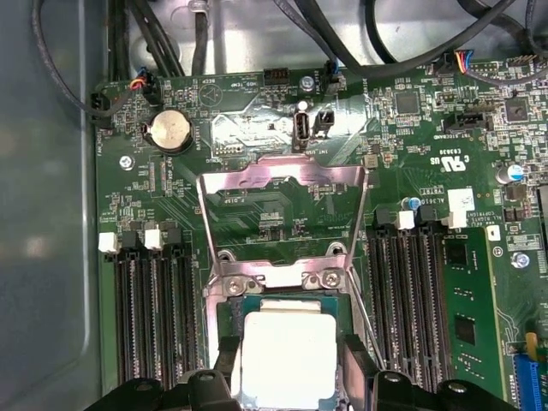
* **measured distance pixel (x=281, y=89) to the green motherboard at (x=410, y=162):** 8cm.
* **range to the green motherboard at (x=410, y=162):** 17cm.
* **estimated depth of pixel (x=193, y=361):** 16cm.
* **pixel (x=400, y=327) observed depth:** 16cm.
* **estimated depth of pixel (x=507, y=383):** 16cm.
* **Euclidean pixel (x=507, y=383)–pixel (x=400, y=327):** 6cm.
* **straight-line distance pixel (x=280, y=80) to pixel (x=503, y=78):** 12cm.
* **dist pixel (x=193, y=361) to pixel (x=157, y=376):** 2cm.
